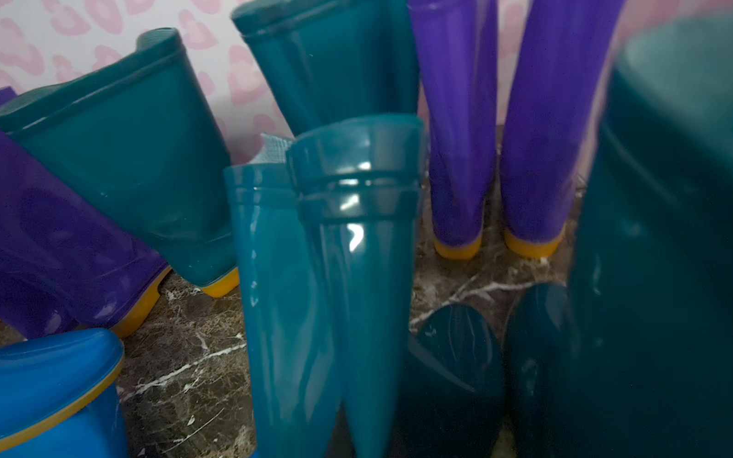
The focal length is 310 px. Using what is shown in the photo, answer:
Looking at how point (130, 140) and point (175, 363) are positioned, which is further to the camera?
point (175, 363)

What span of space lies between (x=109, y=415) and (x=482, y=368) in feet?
1.138

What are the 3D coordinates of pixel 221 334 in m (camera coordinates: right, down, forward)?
(-0.182, 0.124, 0.382)

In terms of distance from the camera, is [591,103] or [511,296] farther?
[511,296]

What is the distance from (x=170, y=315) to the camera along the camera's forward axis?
1.388ft

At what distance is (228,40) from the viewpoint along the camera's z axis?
1.471 ft

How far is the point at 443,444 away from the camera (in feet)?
0.628

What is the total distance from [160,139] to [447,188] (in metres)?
0.287

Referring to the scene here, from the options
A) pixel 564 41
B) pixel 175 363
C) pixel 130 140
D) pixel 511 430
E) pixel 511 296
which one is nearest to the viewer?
pixel 564 41

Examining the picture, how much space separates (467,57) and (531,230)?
19.1 cm

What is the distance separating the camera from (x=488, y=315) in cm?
32.5

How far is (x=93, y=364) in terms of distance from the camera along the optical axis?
0.261 metres

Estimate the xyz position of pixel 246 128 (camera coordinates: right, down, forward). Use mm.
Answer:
(-207, -161, 529)

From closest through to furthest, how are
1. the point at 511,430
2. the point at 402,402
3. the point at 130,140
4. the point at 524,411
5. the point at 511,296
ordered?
1. the point at 402,402
2. the point at 524,411
3. the point at 511,430
4. the point at 130,140
5. the point at 511,296

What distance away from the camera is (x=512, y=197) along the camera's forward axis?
330 millimetres

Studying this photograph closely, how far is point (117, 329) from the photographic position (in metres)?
0.400

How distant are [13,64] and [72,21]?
0.114m

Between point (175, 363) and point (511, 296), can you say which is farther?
point (175, 363)

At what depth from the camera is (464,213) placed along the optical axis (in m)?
0.326

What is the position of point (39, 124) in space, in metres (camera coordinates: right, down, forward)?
(-0.258, -0.077, 0.238)

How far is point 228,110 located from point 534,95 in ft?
1.490

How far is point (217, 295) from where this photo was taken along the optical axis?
0.423 metres

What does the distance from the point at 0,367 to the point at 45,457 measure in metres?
0.078
